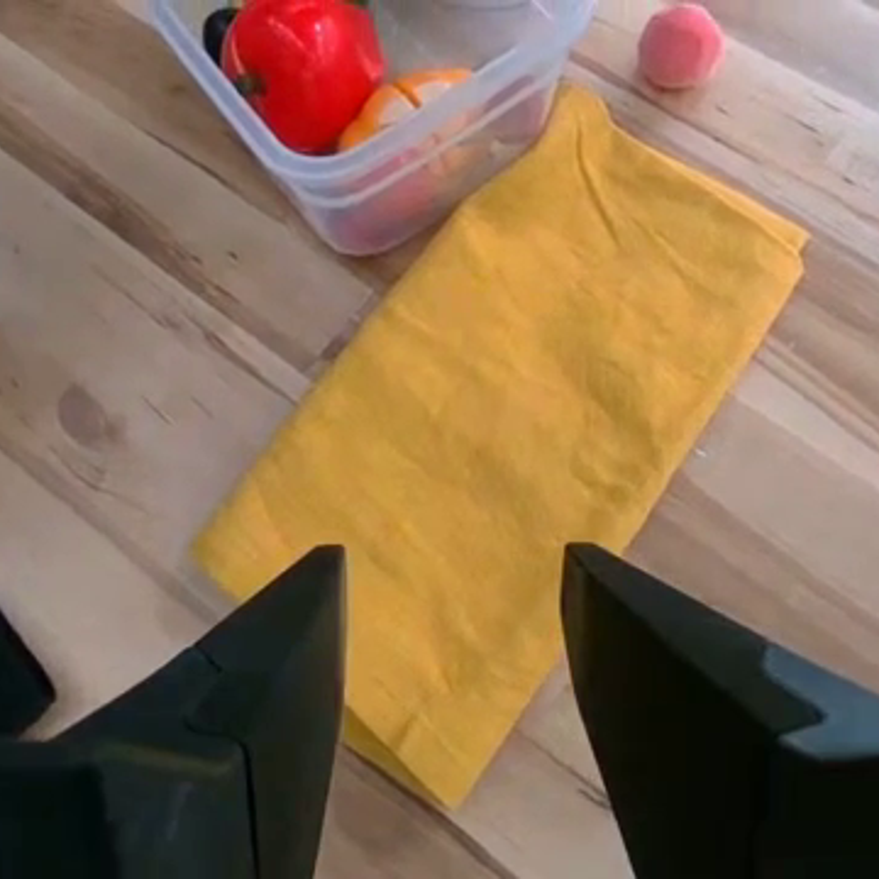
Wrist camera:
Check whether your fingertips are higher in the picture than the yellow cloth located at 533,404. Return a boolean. False.
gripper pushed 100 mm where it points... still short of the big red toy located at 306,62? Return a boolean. True
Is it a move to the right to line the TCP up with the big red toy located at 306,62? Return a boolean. False
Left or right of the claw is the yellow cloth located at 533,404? Right.
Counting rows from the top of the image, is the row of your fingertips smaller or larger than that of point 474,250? Larger.
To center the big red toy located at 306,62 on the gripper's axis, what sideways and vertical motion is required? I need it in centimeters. Left: 4.2 cm, up: 8.4 cm.
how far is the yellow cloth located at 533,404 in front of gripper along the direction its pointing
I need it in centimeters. 17.4 cm.
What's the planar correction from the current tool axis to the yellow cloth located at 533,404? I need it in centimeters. Right: 4.0 cm, down: 3.1 cm.
